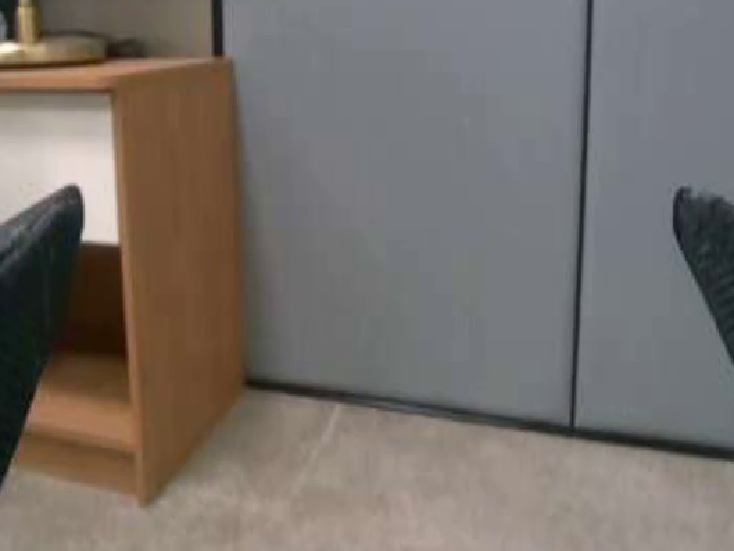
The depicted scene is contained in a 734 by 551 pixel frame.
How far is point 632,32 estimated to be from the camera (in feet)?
3.16

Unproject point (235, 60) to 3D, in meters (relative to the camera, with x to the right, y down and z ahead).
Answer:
(-0.228, -0.278, 1.138)

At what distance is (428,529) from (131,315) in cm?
47.1

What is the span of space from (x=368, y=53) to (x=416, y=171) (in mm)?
164

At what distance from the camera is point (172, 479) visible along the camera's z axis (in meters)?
1.06

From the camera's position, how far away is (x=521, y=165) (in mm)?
1061

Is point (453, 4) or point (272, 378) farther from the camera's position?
point (272, 378)

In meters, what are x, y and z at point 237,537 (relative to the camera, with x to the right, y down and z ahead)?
(-0.180, 0.270, 0.951)

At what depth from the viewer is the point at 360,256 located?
3.876ft

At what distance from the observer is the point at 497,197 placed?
1.09 meters

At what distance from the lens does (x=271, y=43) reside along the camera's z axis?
3.646ft

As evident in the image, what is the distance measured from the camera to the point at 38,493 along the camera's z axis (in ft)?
3.30

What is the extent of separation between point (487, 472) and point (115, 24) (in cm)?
86.7

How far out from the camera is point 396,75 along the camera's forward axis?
1072 millimetres

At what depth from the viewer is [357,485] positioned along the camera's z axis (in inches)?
42.10

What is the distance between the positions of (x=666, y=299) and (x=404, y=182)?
420mm

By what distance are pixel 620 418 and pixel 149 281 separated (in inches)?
29.88

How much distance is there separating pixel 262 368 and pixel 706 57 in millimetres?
839

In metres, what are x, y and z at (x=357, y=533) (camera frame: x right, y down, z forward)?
(-0.016, 0.269, 0.976)

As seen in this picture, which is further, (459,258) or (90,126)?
(459,258)
